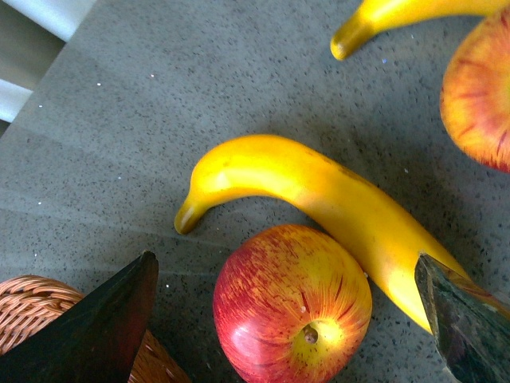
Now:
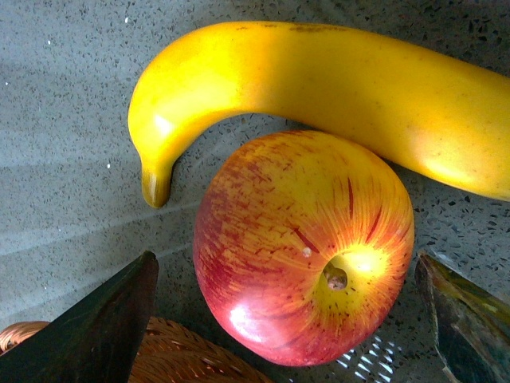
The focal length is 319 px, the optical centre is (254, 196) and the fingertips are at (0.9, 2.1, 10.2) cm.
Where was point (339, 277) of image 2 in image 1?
[314, 334]
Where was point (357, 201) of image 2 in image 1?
[342, 291]
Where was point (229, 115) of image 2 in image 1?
[270, 195]
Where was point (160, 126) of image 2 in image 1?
[219, 180]
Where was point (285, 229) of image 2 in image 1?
[296, 290]
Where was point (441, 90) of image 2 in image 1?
[412, 248]
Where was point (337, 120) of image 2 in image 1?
[345, 236]
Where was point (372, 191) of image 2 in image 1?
[352, 290]
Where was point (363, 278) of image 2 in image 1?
[325, 344]
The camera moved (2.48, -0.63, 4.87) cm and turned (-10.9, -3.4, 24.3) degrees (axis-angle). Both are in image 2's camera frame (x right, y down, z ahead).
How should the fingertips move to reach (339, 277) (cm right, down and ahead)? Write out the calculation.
Match in image 1: (314, 334)
Lens distortion: small
Corrected for the turn = (314, 334) rotated by (10.9, 3.4, -24.3) degrees = (367, 231)
Parallax in y = 231 - 277 = -46 px
Pixels from centre = 231 - 196 = 35 px
Depth = (focal length * move down - pixels from centre * move ahead) / parallax = (319 * (-0.63) - 35 * 4.87) / (-46) = (-200.97 - 170.45) / (-46) = -371.42 / (-46) = 8.1 cm
Right of the camera = (x - centre x) * depth / focal length = (339 - 254) * 8.1 / 319 = 2.2 cm
Down from the camera = (y - centre y) * depth / focal length = (277 - 196) * 8.1 / 319 = 2.1 cm
Offset = (right, down, depth) - fingertips = (2.2, 2.1, 8.1) - (0.9, 2.1, 10.2) = (1.3, 0.0, -2.1) cm
Between the fingers? maybe
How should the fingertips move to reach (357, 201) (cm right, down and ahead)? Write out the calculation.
Match in image 1: (342, 291)
Lens distortion: small
Corrected for the turn = (342, 291) rotated by (10.9, 3.4, -24.3) degrees = (378, 183)
Parallax in x = 378 - 357 = 21 px
Pixels from centre = 378 - 254 = 124 px
Depth = (focal length * move right - pixels from centre * move ahead) / parallax = (319 * 2.48 - 124 * 4.87) / 21 = (791.12 - 603.88) / 21 = 187.24 / 21 = 8.9 cm
Right of the camera = (x - centre x) * depth / focal length = (357 - 254) * 8.9 / 319 = 2.9 cm
Down from the camera = (y - centre y) * depth / focal length = (201 - 196) * 8.9 / 319 = 0.1 cm
Offset = (right, down, depth) - fingertips = (2.9, 0.1, 8.9) - (0.9, 2.1, 10.2) = (2.0, -2.0, -1.3) cm
Between the fingers? no
